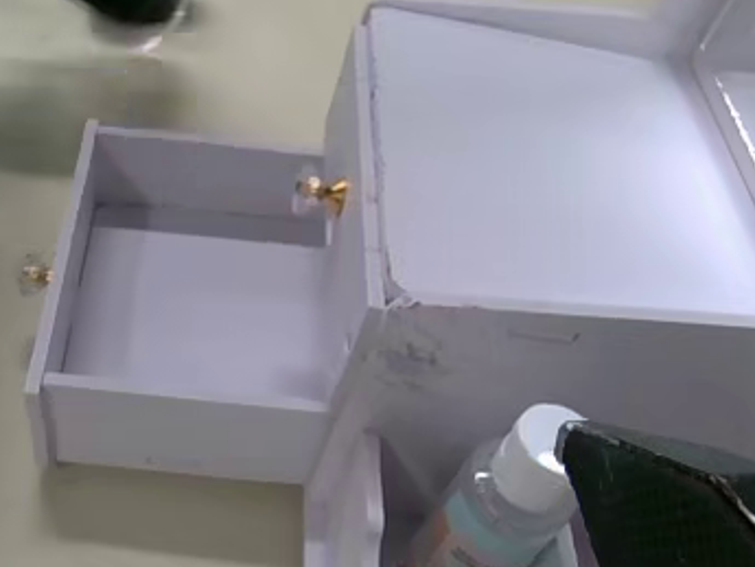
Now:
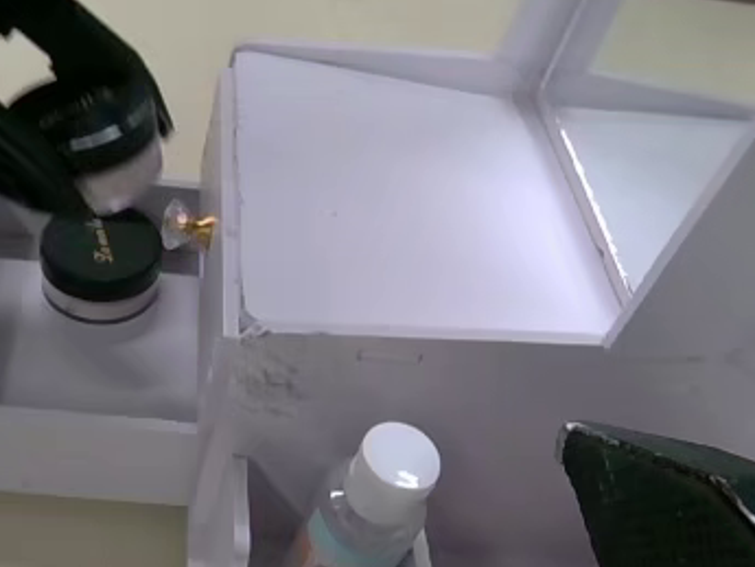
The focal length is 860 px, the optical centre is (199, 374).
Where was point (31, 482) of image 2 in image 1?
[149, 451]
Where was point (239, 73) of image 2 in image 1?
[376, 30]
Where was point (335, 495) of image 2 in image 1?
[480, 477]
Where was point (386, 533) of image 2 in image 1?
[534, 518]
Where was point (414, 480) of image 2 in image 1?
hidden
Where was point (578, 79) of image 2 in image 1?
[743, 42]
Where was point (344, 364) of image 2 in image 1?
[494, 341]
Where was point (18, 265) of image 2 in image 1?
[132, 235]
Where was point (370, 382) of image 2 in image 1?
[519, 360]
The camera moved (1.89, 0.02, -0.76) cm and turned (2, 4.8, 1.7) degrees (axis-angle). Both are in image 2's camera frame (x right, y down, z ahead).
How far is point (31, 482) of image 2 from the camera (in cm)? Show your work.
Same point in image 1: (149, 451)
Lens distortion: small
Without the rotation = (149, 451) rotated by (-2, -4.8, -1.7) degrees = (79, 485)
Disparity in x = 79 - 31 = 48 px
Pixels from centre = 79 - 199 = -120 px
Depth = (focal length · move right - pixels from centre · move ahead) / disparity = (860 · 1.89 - (-120) · (-0.76)) / 48 = (1625.4 - 91.2) / 48 = 1534.2 / 48 = 32.0 cm
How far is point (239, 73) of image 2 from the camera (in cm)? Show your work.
Same point in image 1: (376, 30)
Lens distortion: small
Without the rotation = (376, 30) rotated by (-2, -4.8, -1.7) degrees = (291, 65)
Disparity in x = 291 - 239 = 52 px
Pixels from centre = 291 - 199 = 92 px
Depth = (focal length · move right - pixels from centre · move ahead) / disparity = (860 · 1.89 - 92 · (-0.76)) / 52 = (1625.4 - (-69.92)) / 52 = 1695.32 / 52 = 32.6 cm
